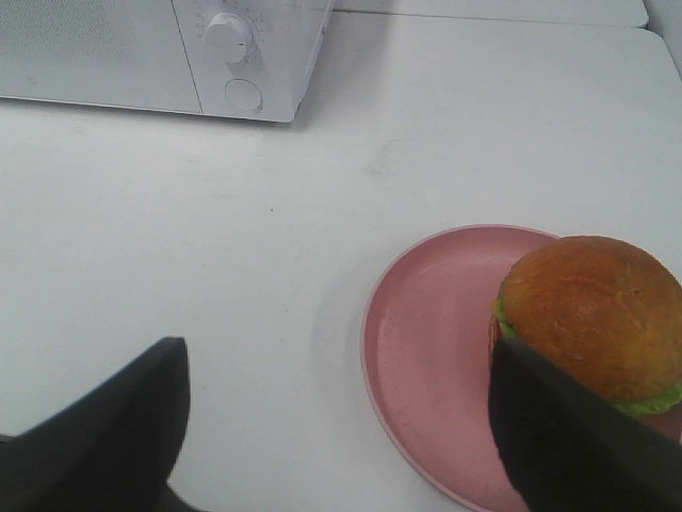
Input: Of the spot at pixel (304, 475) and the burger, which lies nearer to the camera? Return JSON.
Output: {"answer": "burger"}
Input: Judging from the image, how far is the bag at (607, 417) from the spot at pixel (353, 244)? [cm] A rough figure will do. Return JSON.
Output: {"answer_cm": null}
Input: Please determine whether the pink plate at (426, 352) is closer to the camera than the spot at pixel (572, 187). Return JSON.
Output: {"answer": true}
